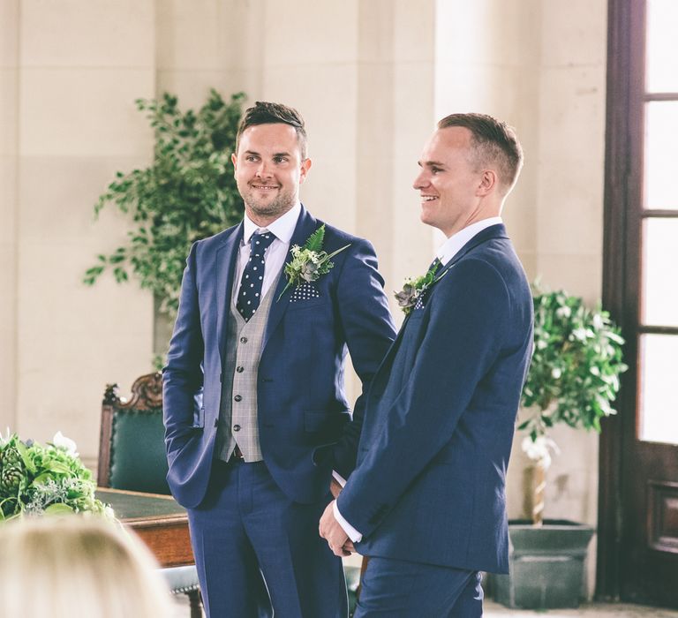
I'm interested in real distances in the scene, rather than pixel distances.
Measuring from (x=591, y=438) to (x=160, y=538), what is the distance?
359 centimetres

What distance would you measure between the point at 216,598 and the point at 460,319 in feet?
4.07

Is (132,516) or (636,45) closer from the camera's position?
(132,516)

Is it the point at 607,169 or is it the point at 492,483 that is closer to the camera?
the point at 492,483

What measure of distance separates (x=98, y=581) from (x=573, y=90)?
7.24m

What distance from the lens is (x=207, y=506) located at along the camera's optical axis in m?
4.63

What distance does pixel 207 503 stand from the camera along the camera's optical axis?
4624 millimetres

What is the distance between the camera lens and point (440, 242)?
8.35m

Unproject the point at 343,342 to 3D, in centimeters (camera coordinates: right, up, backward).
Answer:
(1, -8, -483)

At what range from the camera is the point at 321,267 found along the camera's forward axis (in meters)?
4.68

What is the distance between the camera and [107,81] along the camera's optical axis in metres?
8.92

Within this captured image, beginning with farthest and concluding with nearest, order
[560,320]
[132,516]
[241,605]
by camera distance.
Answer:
1. [560,320]
2. [132,516]
3. [241,605]

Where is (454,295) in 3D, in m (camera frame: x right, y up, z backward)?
(0.22, 0.03, -3.71)

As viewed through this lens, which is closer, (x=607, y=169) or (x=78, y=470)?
(x=78, y=470)

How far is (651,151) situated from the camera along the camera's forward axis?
27.8 ft

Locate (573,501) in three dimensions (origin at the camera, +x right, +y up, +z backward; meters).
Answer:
(1.06, -0.86, -8.66)

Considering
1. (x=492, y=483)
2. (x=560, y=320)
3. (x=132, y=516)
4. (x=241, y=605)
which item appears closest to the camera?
(x=492, y=483)

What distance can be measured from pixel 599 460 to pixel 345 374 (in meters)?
1.20

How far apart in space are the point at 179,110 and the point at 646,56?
7.30ft

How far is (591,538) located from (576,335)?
95 cm

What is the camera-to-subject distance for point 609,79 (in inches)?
336

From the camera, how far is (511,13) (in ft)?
28.0

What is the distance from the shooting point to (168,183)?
868cm
